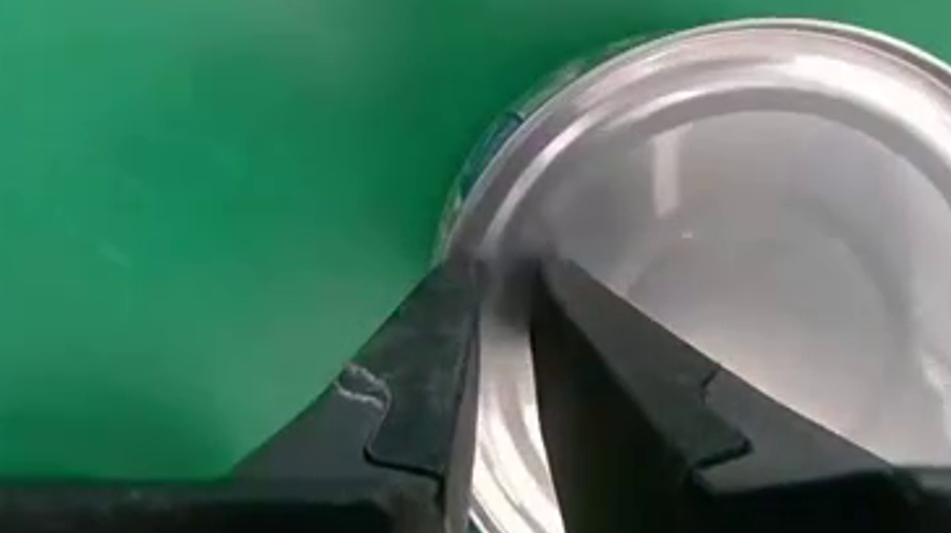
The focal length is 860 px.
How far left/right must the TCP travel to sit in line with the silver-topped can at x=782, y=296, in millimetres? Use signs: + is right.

42

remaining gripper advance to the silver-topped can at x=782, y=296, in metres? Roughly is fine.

0.02

